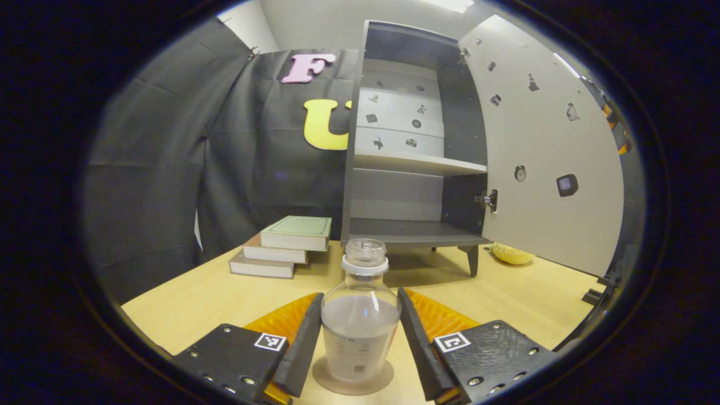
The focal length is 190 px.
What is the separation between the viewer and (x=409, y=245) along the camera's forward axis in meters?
0.387

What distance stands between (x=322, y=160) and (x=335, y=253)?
45.7 cm

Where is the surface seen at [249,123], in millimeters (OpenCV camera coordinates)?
(-552, -450, 739)

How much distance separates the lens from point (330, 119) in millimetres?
808

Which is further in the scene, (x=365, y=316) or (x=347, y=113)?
(x=347, y=113)

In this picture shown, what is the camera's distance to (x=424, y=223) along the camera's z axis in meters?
0.627

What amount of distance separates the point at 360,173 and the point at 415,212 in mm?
260

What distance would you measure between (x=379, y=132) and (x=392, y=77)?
0.340m

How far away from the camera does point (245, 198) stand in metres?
0.757

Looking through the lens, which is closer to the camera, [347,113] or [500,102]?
[500,102]

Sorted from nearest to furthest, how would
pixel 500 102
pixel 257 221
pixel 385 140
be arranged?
pixel 500 102, pixel 385 140, pixel 257 221

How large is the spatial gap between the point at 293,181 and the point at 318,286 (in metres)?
0.557

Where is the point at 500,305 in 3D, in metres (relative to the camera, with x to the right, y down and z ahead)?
(0.316, 0.262, 0.268)

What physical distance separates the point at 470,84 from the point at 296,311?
2.418 feet

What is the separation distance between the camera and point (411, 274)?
0.489 metres

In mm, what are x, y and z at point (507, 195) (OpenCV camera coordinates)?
(340, -19, 334)

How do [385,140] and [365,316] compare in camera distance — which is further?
[385,140]

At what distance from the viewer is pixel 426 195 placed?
26.94 inches

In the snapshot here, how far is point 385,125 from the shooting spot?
0.662 meters

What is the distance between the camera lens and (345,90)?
83.3cm

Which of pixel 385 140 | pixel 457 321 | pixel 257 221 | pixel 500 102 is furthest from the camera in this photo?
pixel 257 221

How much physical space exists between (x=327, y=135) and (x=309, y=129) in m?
0.095

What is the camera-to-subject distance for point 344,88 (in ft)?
2.734
